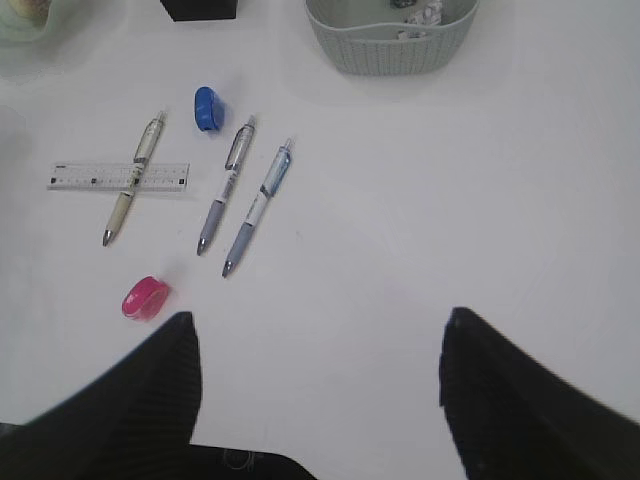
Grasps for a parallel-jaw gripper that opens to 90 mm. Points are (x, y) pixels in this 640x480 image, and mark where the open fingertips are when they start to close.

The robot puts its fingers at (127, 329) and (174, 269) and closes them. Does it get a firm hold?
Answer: Yes

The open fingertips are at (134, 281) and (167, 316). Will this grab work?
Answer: Yes

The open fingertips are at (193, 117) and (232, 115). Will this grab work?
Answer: Yes

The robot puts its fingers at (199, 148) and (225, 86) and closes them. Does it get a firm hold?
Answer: Yes

